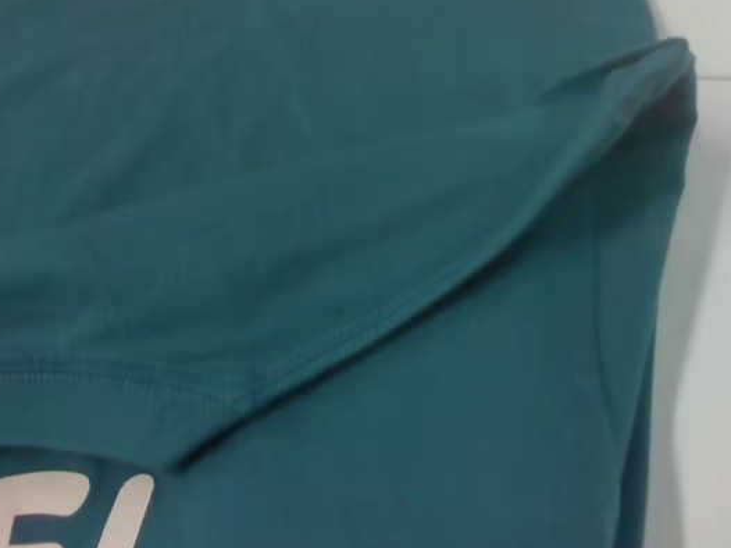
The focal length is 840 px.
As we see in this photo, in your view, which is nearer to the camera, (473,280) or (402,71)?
(473,280)

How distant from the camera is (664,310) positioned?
249 mm

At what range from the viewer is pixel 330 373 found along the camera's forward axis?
0.24 meters

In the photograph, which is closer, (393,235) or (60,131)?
(393,235)

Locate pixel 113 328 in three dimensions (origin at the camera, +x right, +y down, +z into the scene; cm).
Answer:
(-7.7, 1.7, 25.6)

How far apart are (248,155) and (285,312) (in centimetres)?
7.7

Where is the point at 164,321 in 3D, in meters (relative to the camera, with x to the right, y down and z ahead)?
(-0.062, 0.015, 0.257)

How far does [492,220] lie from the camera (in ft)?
0.86

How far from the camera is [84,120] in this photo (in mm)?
328

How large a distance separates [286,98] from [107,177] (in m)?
0.07

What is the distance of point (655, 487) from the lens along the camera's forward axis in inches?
8.67

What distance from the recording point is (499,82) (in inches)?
12.24

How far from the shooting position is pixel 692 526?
0.699ft

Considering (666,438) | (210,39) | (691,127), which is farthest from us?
(210,39)

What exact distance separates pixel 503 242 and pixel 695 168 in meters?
0.07

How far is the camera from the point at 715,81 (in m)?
0.30

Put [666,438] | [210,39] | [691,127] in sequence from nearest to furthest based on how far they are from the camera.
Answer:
[666,438] → [691,127] → [210,39]

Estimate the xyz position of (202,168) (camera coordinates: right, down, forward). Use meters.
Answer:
(-0.059, -0.038, 0.306)

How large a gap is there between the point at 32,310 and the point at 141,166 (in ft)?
0.24

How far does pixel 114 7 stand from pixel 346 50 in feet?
0.37

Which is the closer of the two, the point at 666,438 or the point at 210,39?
the point at 666,438

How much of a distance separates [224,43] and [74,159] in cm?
7.8

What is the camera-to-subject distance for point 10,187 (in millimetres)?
312
